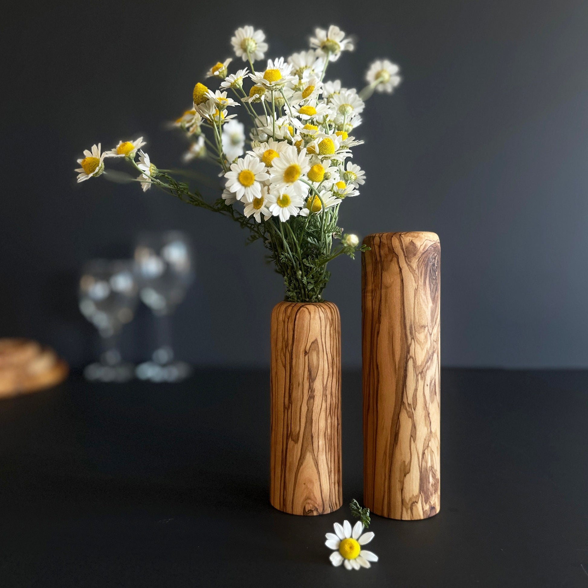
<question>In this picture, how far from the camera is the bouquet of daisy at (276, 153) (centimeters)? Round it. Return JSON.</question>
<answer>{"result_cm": 54}</answer>
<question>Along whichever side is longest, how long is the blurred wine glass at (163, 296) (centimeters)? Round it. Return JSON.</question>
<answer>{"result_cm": 19}</answer>
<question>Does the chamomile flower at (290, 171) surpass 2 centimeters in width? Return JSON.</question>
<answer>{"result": true}</answer>
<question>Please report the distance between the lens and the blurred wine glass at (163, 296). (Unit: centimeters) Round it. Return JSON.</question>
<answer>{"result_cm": 109}</answer>
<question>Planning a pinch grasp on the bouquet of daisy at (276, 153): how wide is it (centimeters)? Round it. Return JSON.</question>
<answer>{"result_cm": 20}</answer>
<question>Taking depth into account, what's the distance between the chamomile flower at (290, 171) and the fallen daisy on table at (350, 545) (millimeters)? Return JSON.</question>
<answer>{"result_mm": 245}</answer>
